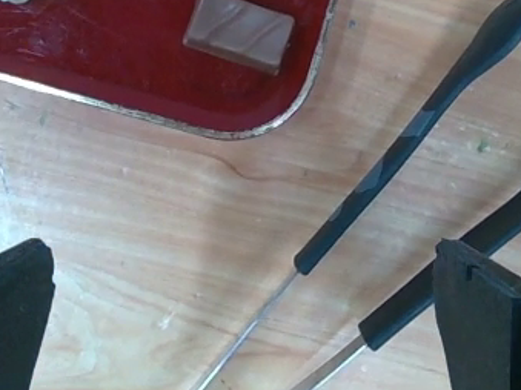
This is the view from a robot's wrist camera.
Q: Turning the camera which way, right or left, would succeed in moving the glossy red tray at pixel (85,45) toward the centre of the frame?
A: left
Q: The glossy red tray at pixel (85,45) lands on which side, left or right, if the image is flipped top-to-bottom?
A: left
